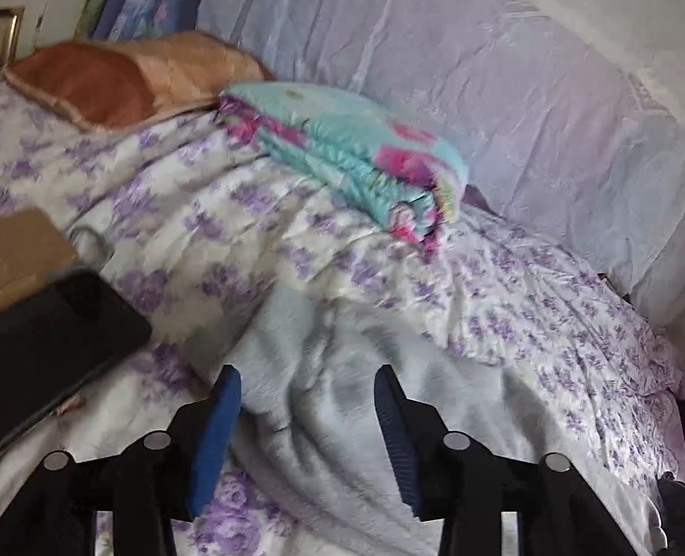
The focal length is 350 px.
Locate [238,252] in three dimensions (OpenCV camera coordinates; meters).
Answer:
(-0.098, -0.024, 0.321)

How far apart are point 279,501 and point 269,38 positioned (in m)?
1.002

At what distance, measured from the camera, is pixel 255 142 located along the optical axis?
1.761 feet

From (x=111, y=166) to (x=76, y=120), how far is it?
14.4 cm

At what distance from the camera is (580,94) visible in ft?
2.130

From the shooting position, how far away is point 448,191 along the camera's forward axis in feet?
1.686

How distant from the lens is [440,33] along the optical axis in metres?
0.684

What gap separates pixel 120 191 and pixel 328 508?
1.058ft

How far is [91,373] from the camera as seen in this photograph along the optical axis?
156 millimetres

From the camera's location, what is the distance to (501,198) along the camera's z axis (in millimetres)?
852

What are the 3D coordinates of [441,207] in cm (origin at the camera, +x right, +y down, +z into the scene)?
(14.7, -10.4, 50.0)

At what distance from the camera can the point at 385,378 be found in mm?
111

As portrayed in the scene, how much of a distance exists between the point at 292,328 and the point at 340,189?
1.207ft

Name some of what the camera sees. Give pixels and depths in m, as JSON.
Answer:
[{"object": "orange pillow", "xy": [110, 79], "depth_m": 0.373}, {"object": "black tablet", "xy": [24, 359], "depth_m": 0.131}, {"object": "purple-flowered bedspread", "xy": [24, 153], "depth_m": 0.248}, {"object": "folded turquoise floral blanket", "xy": [356, 148], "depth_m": 0.509}]

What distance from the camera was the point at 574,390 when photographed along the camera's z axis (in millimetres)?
480

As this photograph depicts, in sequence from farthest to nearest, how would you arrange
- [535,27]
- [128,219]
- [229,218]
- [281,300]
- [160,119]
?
[535,27]
[160,119]
[229,218]
[128,219]
[281,300]

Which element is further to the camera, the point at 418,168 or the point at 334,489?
the point at 418,168

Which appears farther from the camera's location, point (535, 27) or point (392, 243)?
point (535, 27)
